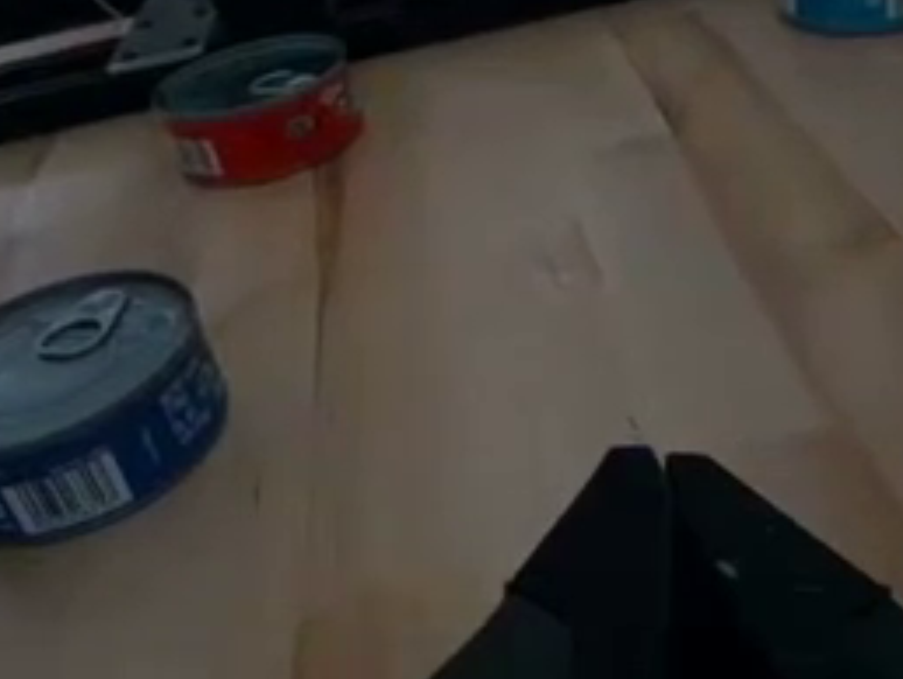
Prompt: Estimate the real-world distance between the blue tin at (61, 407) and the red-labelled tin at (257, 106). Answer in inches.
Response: Roughly 7.7 in in a straight line.

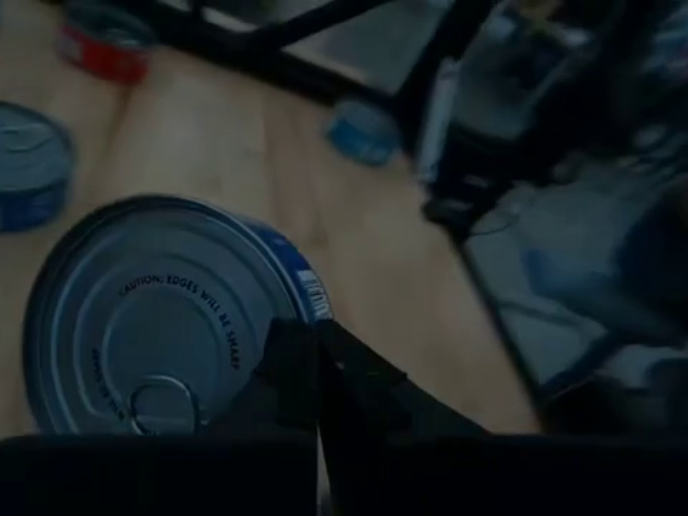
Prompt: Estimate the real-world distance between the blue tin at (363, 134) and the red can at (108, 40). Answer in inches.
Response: Roughly 10.1 in in a straight line.

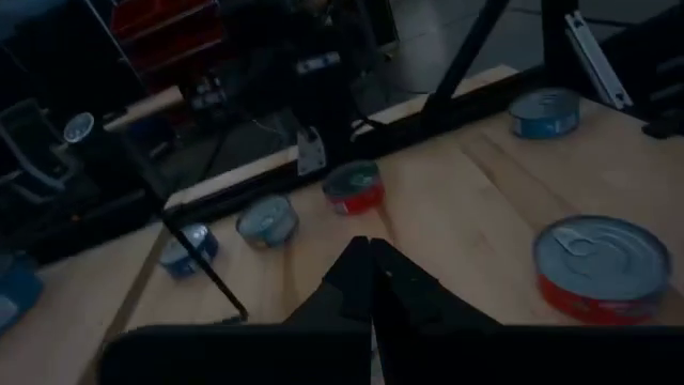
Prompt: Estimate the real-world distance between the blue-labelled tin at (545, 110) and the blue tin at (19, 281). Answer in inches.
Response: Roughly 22.3 in in a straight line.

